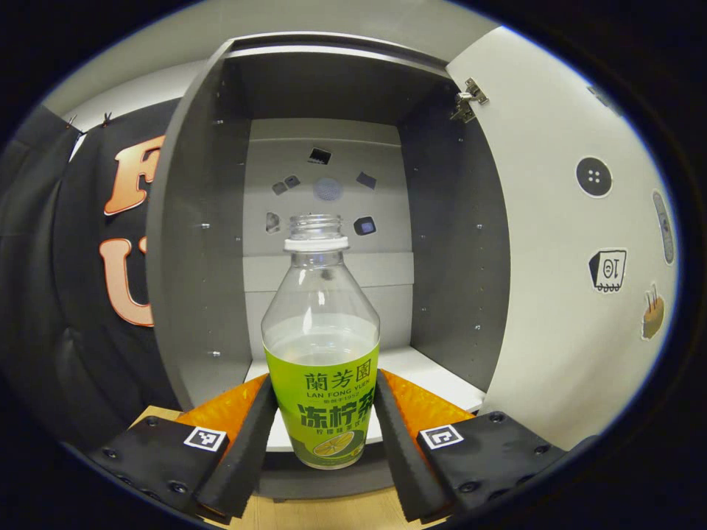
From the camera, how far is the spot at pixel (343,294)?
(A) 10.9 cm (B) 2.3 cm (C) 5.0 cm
(A) 10.9 cm
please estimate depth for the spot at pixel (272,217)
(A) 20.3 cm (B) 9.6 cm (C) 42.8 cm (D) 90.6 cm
(C) 42.8 cm
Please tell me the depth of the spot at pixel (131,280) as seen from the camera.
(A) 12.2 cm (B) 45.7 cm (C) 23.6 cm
(B) 45.7 cm
